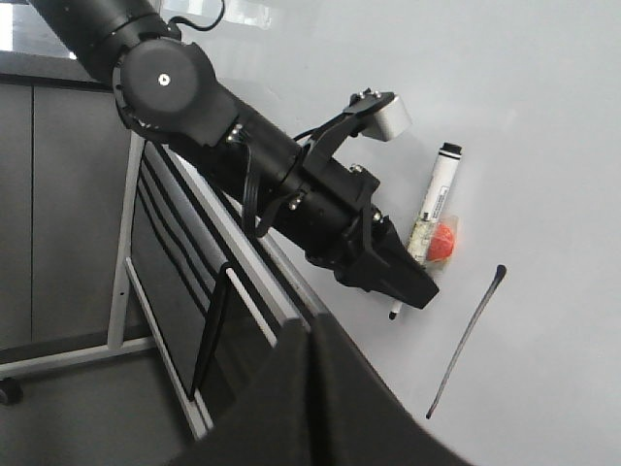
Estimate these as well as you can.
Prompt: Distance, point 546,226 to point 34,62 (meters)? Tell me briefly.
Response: The Euclidean distance from point 546,226 to point 34,62 measures 0.872 meters.

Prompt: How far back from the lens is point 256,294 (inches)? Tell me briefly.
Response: In this image, the depth of point 256,294 is roughly 23.4 inches.

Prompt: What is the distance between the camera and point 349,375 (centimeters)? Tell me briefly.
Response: Point 349,375 has a depth from the camera of 8.4 centimeters.

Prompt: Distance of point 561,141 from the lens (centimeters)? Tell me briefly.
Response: The camera is separated from point 561,141 by 27.5 centimeters.

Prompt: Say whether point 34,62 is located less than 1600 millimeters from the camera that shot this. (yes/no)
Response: yes

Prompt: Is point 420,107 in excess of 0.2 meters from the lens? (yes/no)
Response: yes

